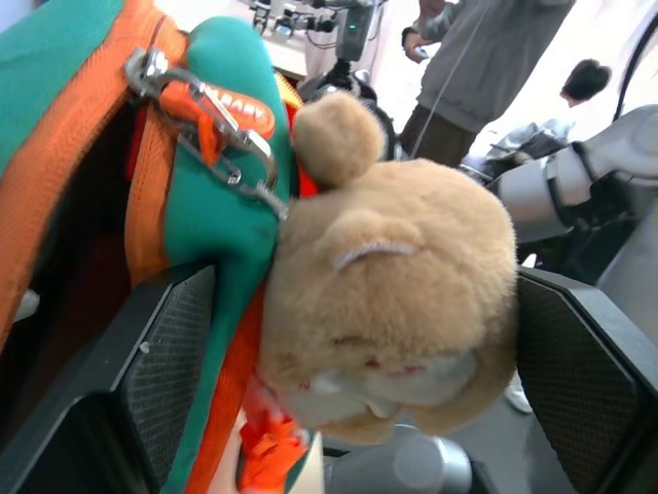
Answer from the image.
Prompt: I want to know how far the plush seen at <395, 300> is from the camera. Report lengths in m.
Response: approx. 0.085 meters

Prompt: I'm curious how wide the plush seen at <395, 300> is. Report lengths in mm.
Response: approx. 54 millimeters

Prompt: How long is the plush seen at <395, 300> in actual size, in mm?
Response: approx. 78 millimeters

